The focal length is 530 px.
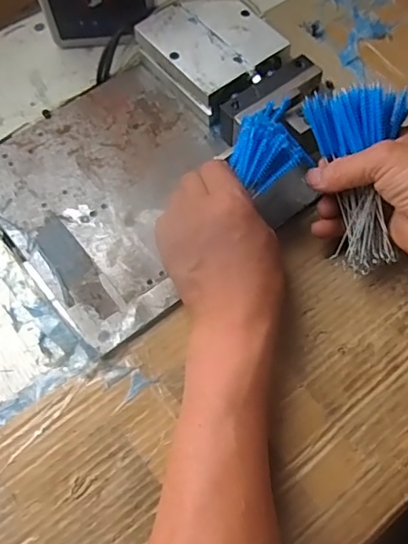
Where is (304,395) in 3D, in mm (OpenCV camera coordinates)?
(73, 90, 379)

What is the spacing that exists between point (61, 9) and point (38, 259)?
25.9 cm

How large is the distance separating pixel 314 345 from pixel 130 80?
31.5cm

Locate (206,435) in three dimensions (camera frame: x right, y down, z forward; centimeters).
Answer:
(0.1, 10.1, 32.2)

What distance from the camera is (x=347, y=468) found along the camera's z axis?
35.9 centimetres

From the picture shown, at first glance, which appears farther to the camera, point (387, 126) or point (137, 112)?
point (137, 112)

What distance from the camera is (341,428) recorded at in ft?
1.22

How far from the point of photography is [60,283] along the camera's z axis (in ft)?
1.38

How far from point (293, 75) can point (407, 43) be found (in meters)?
0.17

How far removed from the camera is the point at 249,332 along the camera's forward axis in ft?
1.16

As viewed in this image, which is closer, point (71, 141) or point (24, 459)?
point (24, 459)

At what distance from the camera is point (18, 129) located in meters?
0.51

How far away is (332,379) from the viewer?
384 millimetres

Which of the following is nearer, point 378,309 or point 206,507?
point 206,507

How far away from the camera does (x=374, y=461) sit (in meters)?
0.36

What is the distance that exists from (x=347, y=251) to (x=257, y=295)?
0.09m

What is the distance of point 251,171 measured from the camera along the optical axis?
389 mm

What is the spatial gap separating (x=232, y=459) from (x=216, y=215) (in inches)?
6.31

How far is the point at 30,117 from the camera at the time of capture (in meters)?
0.52

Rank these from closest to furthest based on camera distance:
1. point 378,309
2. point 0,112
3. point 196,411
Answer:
point 196,411 → point 378,309 → point 0,112

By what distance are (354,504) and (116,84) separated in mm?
424

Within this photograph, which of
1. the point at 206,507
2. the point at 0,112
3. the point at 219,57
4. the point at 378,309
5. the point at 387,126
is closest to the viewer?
the point at 206,507

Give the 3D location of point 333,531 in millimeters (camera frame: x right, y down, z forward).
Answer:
(86, 171, 341)
